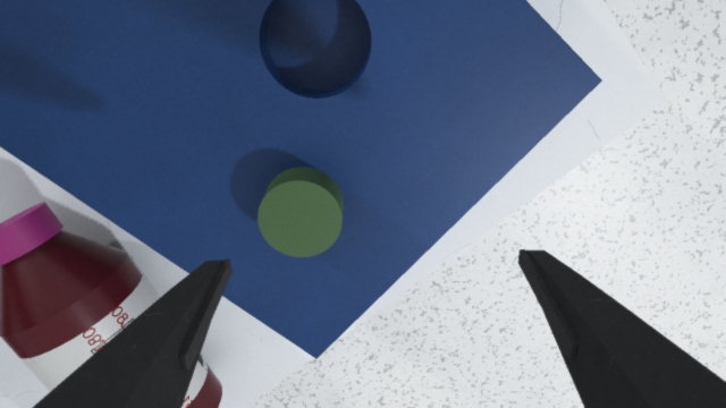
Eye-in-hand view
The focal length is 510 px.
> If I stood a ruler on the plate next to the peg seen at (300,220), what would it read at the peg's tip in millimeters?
15 mm
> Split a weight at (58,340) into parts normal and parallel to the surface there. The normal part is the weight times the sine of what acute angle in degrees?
76°
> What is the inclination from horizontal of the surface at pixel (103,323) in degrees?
47°
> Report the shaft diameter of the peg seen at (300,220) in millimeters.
30 mm
